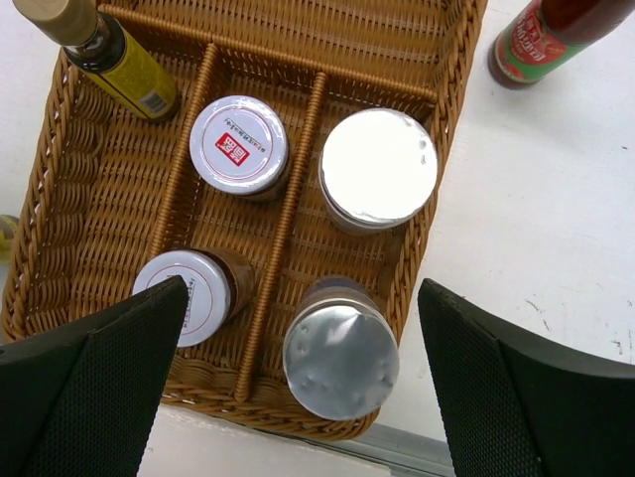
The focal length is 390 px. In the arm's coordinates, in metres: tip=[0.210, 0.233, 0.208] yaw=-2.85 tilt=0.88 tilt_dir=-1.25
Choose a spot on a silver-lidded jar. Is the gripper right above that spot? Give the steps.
Silver-lidded jar: pixel (340, 355)
Where the gripper would land: (316, 261)
Offset right in the picture ≈ 0.017 m
Offset up in the picture ≈ -0.037 m
Picture right, in the arm's axes = (cos(yaw), sin(yaw)) = (cos(-2.85), sin(-2.85)) = (-0.958, -0.287)
Picture up, in the arm's axes = (-sin(yaw), cos(yaw)) = (0.287, -0.958)
Move = offset right · picture right + offset up · picture up = 0.017 · (-0.958, -0.287) + (-0.037) · (0.287, -0.958) = (-0.027, 0.031) m
Goal = tip + move = (0.210, 0.233) + (-0.027, 0.031) = (0.183, 0.264) m
Length of the move = √((-0.027)² + 0.031²) = 0.041 m
Lined up (within 0.02 m)? 0.041 ≥ 0.02, so no
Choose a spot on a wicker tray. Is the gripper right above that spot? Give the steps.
Wicker tray: pixel (117, 198)
Where the gripper would land: (316, 261)
Offset right in the picture ≈ -0.174 m
Offset up in the picture ≈ 0.052 m
Picture right, in the arm's axes = (cos(yaw), sin(yaw)) = (cos(-2.85), sin(-2.85)) = (-0.958, -0.287)
Picture up, in the arm's axes = (-sin(yaw), cos(yaw)) = (0.287, -0.958)
Move = offset right · picture right + offset up · picture up = -0.174 · (-0.958, -0.287) + 0.052 · (0.287, -0.958) = (0.182, 0.000) m
Goal = tip + move = (0.210, 0.233) + (0.182, 0.000) = (0.392, 0.233) m
Length of the move = √(0.182² + 0.000²) = 0.182 m
Lined up (within 0.02 m)? 0.182 ≥ 0.02, so no
